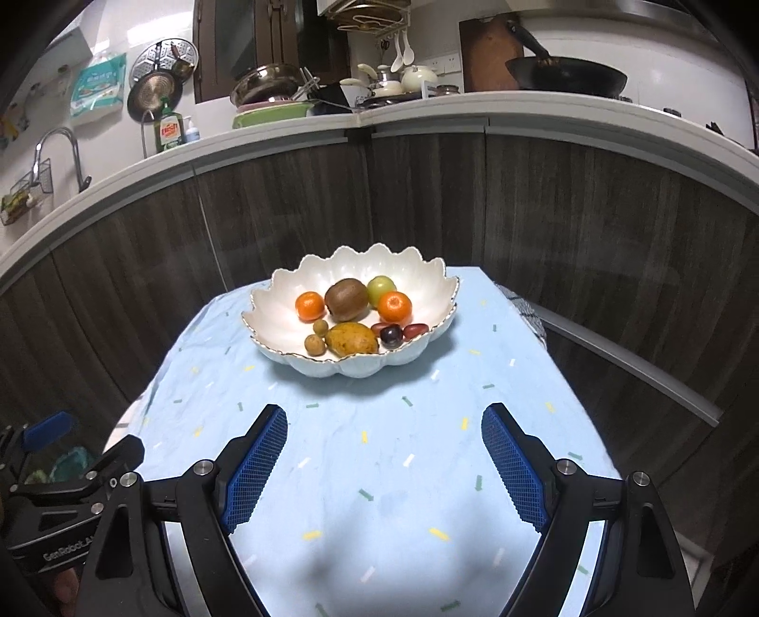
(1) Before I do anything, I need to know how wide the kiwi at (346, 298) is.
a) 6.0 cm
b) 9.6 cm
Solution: a
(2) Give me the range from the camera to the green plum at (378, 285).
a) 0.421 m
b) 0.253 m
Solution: a
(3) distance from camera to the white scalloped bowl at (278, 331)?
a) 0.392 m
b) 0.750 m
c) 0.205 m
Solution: a
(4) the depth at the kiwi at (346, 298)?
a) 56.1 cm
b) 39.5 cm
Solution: b
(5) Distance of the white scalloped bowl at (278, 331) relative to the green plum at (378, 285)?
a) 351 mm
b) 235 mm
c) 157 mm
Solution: c
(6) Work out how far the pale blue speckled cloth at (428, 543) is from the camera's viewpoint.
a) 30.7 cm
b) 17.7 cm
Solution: b
